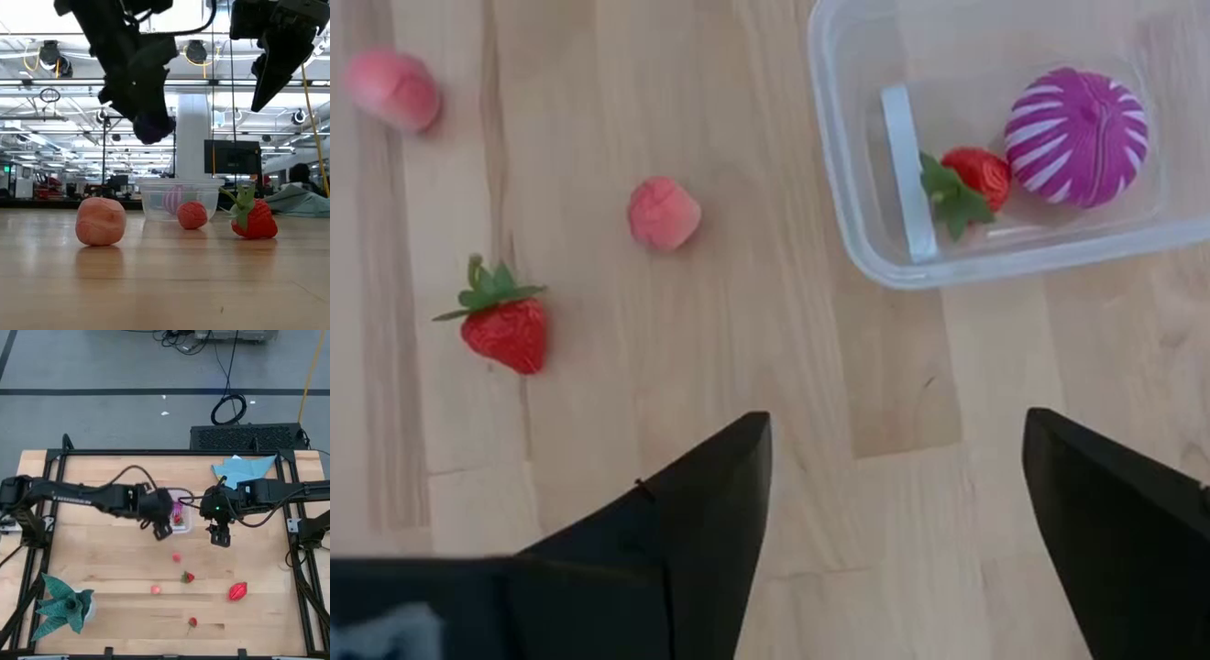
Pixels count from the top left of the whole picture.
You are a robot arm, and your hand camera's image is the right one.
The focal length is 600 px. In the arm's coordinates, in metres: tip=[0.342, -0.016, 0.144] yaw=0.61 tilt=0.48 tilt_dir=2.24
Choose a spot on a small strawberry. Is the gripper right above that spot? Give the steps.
Small strawberry: pixel (969, 180)
Spot straight below the gripper: (873, 416)
Gap right in the image ~ 0.038 m
Gap up in the image ~ 0.095 m
Image right, in the arm's axes = (cos(yaw), sin(yaw)) = (cos(0.61), sin(0.61)) = (0.820, 0.573)
Image up, in the arm's axes = (-sin(yaw), cos(yaw)) = (-0.573, 0.820)
Move = gap right * image right + gap up * image up = 0.038 * (0.820, 0.573) + 0.095 * (-0.573, 0.820) = (-0.023, 0.100) m
New position = tip + move = (0.342, -0.016) + (-0.023, 0.100) = (0.319, 0.084) m
Length of the move = sqrt((-0.023)**2 + 0.100**2) = 0.103 m
Lined up (within 0.02 m)? 0.103 >= 0.02, so no
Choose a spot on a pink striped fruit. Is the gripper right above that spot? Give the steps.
Pink striped fruit: pixel (1080, 135)
Spot straight below the gripper: (873, 416)
Gap right in the image ~ 0.079 m
Gap up in the image ~ 0.108 m
Image right, in the arm's axes = (cos(yaw), sin(yaw)) = (cos(0.61), sin(0.61)) = (0.820, 0.573)
Image up, in the arm's axes = (-sin(yaw), cos(yaw)) = (-0.573, 0.820)
Move = gap right * image right + gap up * image up = 0.079 * (0.820, 0.573) + 0.108 * (-0.573, 0.820) = (0.003, 0.134) m
New position = tip + move = (0.342, -0.016) + (0.003, 0.134) = (0.345, 0.118) m
Length of the move = sqrt(0.003**2 + 0.134**2) = 0.134 m
Lined up (within 0.02 m)? 0.134 >= 0.02, so no
